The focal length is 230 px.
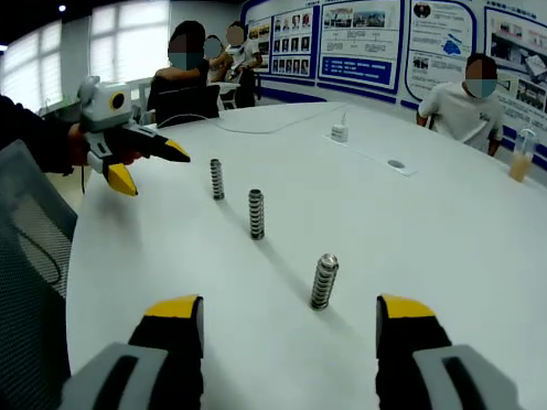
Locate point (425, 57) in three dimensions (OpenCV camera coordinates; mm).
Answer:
(1330, -1296, 1429)

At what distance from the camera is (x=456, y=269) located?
20.1cm

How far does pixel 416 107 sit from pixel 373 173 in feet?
6.349

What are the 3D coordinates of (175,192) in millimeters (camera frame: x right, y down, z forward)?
(-152, -18, 339)

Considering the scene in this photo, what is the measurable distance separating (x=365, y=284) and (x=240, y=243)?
0.138 meters

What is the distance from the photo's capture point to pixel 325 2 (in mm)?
2013

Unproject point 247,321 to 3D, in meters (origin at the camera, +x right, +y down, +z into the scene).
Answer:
(-0.022, 0.095, 0.173)

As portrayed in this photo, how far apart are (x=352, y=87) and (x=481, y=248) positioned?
100.19 inches

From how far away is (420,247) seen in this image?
9.35 inches

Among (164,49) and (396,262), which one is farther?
(164,49)

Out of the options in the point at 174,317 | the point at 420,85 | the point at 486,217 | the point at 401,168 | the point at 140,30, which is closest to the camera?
the point at 174,317

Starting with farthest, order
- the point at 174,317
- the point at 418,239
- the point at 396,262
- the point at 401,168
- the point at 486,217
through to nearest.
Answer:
the point at 401,168
the point at 486,217
the point at 418,239
the point at 396,262
the point at 174,317

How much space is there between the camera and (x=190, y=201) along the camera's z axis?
32.1 centimetres

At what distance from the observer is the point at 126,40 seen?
8.785 ft

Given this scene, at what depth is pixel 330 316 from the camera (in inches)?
6.90

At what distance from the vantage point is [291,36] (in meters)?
2.743

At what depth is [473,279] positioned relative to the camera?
183 mm

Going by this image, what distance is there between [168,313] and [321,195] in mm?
283

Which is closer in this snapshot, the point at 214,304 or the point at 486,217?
the point at 214,304

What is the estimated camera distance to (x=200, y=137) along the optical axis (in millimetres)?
572

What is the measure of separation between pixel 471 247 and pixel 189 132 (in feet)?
2.264

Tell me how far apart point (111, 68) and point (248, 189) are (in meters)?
4.385

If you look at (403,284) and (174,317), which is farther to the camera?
(403,284)
